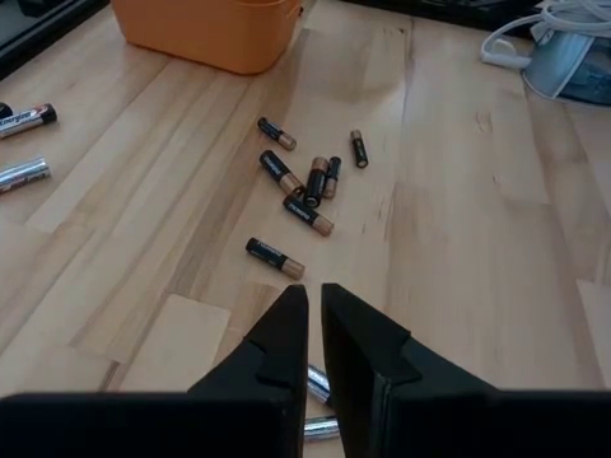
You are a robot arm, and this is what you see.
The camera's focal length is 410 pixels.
farther from viewpoint the point at (313, 332) vs the point at (196, 218) ... The point at (196, 218).
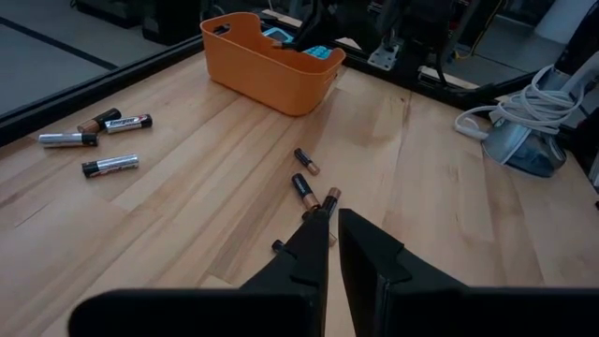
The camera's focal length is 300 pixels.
farther from viewpoint the point at (266, 201) vs the point at (142, 91) ... The point at (142, 91).
